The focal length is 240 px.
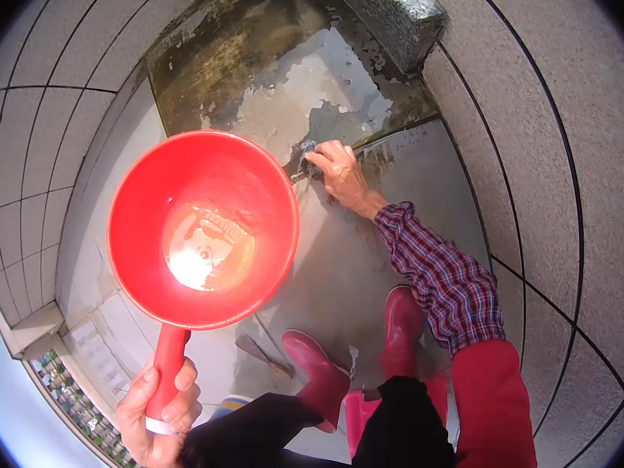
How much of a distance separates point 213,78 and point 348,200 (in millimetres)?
425

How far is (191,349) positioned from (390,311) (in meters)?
0.608

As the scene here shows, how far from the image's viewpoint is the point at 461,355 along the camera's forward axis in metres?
0.185

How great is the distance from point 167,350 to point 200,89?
54.7 centimetres

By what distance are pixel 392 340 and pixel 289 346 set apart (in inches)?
9.63

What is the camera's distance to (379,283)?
1.623 ft

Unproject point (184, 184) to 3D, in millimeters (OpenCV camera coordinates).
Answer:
(-168, -67, 281)

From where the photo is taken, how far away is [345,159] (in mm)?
375

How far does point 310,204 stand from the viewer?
48.7 centimetres

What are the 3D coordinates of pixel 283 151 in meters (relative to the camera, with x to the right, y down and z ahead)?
(-0.057, -0.168, 0.468)

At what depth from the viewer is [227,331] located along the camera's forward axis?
610 mm

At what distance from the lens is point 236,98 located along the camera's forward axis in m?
0.450

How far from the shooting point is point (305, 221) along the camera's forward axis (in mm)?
500

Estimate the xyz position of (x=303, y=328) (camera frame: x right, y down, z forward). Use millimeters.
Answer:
(-21, 231, 558)

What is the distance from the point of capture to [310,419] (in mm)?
370

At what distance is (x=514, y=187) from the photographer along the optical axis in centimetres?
25.5

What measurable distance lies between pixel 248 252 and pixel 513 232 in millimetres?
426

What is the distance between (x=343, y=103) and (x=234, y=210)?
0.296 meters
